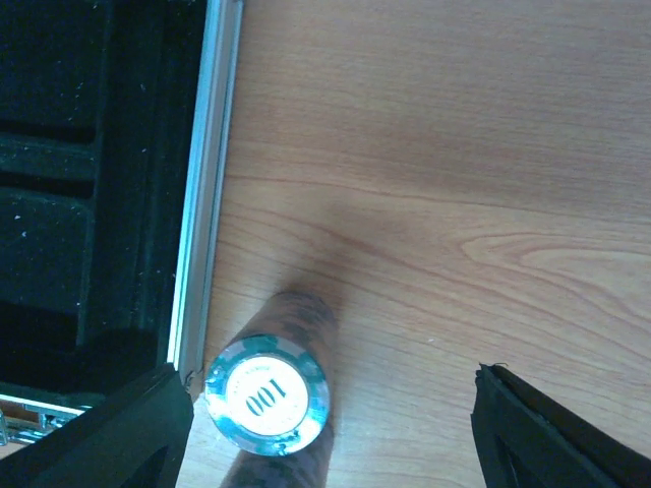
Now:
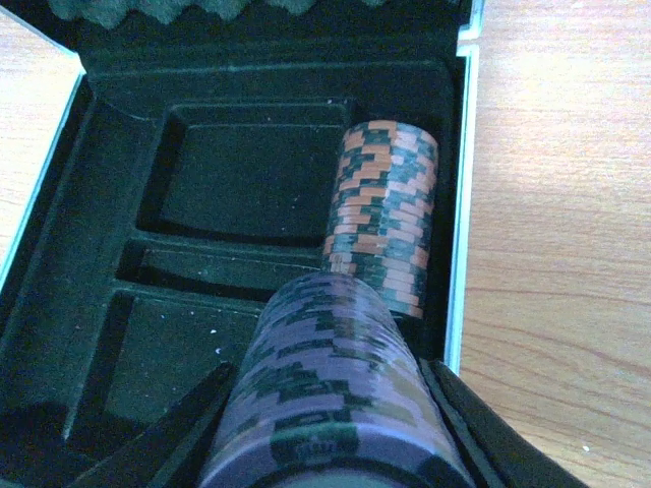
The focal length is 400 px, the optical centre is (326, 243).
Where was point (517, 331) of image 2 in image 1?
[272, 214]
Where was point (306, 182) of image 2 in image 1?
[88, 68]
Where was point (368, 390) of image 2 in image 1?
moved
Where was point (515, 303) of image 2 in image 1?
[273, 190]
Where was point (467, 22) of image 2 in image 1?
out of view
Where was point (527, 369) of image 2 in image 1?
[277, 244]
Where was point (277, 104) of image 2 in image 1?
out of view
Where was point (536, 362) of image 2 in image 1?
[284, 239]
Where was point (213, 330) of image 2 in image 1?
[17, 216]
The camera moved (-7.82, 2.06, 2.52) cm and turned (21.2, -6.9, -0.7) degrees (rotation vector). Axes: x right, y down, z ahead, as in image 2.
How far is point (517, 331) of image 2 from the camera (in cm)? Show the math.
Match in image 1: (272, 214)
Lens distortion: small
Corrected for the turn = (272, 214) rotated by (-21.2, 6.9, 0.7) degrees = (319, 365)
Shift in x = 319 - 517 = -198 px
Pixels from centre = 319 - 326 = -7 px
Depth = (focal length × move right - pixels from centre × move ahead) / shift = (400 × (-7.82) - (-7) × 2.52) / (-198) = (-3128 - (-17.64)) / (-198) = -3110.36 / (-198) = 15.7 cm
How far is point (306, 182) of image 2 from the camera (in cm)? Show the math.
Match in image 1: (88, 68)
Lens distortion: small
Corrected for the turn = (88, 68) rotated by (-21.2, 6.9, 0.7) degrees = (166, 229)
Shift in x = 166 - 306 = -140 px
Pixels from centre = 166 - 326 = -160 px
Depth = (focal length × move right - pixels from centre × move ahead) / shift = (400 × (-7.82) - (-160) × 2.52) / (-140) = (-3128 - (-403.2)) / (-140) = -2724.8 / (-140) = 19.5 cm
